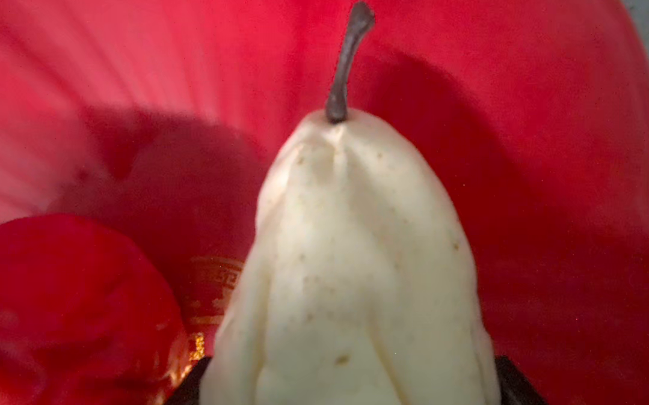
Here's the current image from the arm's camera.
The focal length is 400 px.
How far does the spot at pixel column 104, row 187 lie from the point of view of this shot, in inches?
5.1 in, roughly.
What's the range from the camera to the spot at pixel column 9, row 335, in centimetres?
Depth: 7.8 cm.
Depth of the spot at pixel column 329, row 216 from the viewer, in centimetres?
Estimated at 7.3 cm.
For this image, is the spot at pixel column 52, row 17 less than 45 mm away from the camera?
No.
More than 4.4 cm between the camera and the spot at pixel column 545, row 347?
Yes.
